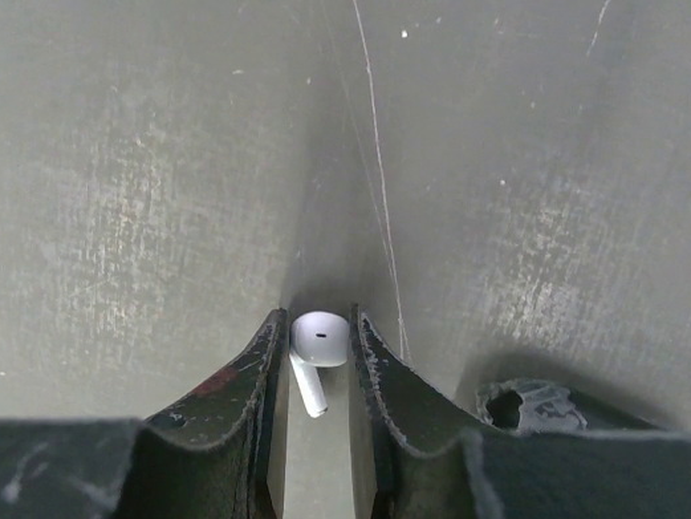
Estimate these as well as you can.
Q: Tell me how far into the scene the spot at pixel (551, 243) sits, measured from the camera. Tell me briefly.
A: The camera sees the spot at pixel (551, 243) at a depth of 142 millimetres.
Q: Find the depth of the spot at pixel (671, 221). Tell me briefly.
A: Looking through the camera, the spot at pixel (671, 221) is about 138 millimetres away.
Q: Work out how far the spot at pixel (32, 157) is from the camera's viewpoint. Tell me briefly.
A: The spot at pixel (32, 157) appears at a camera distance of 148 millimetres.
